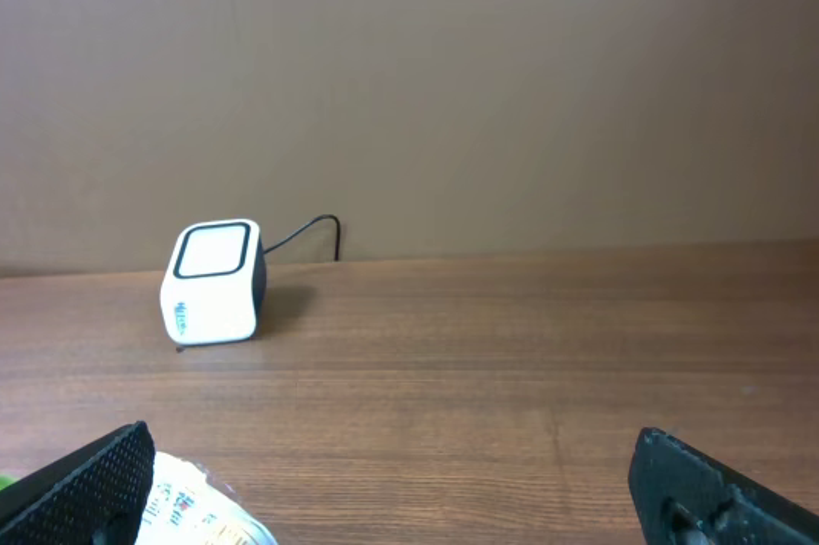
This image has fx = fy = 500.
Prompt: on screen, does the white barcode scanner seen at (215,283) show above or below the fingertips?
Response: Above.

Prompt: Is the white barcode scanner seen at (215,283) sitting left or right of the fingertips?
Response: Left.

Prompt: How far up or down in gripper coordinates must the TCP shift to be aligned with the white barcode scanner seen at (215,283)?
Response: Down 13.9 cm.

